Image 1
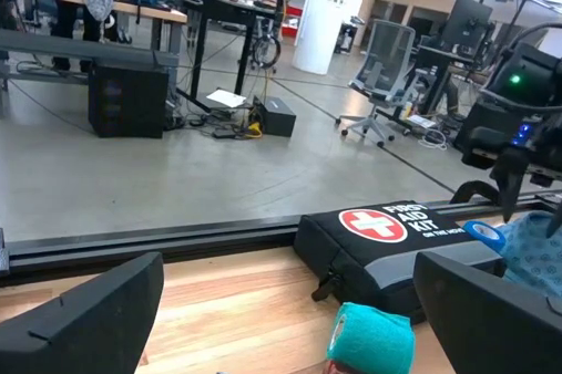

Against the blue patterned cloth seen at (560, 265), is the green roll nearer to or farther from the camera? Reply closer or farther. closer
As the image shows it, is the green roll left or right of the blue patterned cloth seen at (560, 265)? left
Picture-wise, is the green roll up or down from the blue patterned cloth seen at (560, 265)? down
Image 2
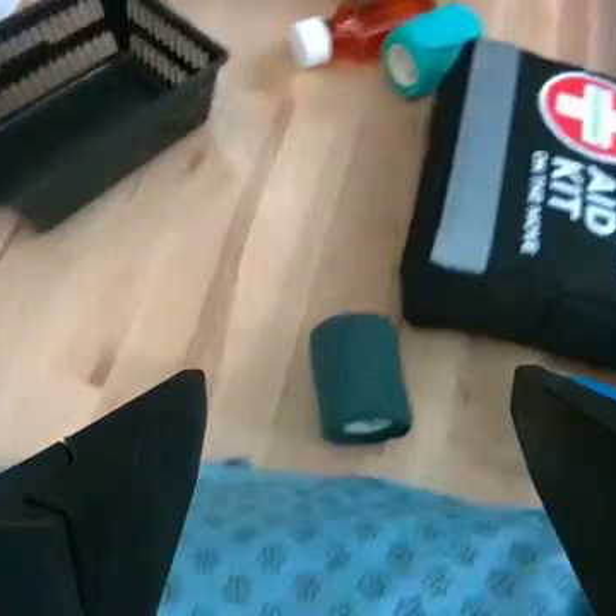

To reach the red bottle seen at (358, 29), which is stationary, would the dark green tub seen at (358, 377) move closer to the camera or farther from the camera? farther
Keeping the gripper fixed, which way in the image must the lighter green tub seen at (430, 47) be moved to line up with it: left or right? left
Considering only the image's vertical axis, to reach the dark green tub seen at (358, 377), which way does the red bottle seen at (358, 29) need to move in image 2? down
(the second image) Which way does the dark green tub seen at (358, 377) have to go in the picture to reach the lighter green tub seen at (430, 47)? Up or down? up
